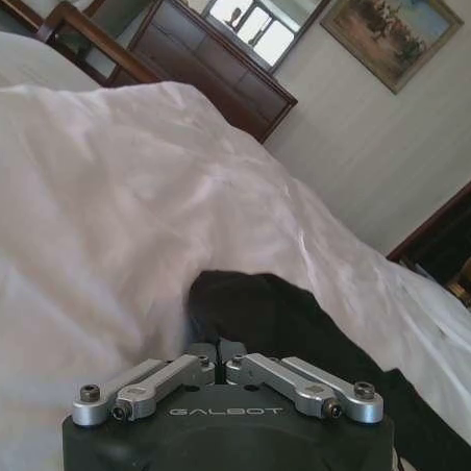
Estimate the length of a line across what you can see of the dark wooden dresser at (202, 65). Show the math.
Actual size ≈ 108.9 cm
Opposite edges: (146, 18), (275, 126)
Apparent size = √((275 − 146)² + (126 − 18)²) = 168 px
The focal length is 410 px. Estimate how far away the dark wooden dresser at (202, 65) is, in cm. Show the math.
Distance = focal length × actual size / apparent size = 410 × 108.9 / 168 = 265.8 cm
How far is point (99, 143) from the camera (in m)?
0.428
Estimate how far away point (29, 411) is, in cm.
17.3
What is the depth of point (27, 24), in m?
2.473
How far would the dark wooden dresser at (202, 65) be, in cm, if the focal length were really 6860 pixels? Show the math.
Distance = focal length × actual size / apparent size = 6860 × 108.9 / 168 = 4446.8 cm
